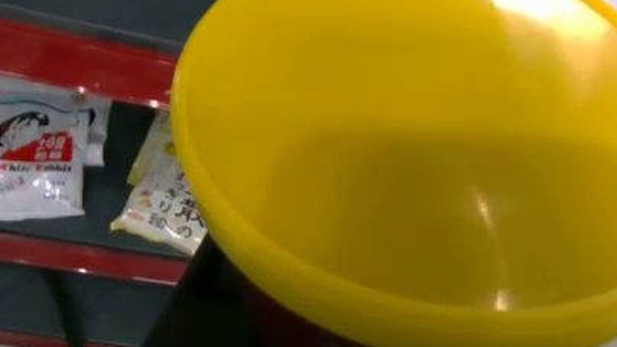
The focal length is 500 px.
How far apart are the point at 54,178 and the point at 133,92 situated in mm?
425

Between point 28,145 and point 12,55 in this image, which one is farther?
point 28,145

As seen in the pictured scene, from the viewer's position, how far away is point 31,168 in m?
0.70

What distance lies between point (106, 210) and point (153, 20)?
1.449ft

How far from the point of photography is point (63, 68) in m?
0.34

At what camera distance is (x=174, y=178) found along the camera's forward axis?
72.9 centimetres

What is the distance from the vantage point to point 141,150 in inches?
29.89

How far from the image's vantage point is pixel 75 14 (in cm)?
33.9

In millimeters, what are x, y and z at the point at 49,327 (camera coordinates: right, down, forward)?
(-504, 302, 1005)

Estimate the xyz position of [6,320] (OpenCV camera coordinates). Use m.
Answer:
(-0.582, 0.285, 1.001)

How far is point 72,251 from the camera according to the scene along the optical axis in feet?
2.30

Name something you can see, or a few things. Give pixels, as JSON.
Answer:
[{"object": "yellow lid", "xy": [442, 139]}]

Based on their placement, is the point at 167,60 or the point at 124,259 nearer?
the point at 167,60

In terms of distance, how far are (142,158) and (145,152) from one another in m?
0.01

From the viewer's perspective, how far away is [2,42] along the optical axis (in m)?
0.34

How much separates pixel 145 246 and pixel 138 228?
28 millimetres

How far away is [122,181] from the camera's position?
742 millimetres

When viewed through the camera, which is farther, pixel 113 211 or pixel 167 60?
pixel 113 211
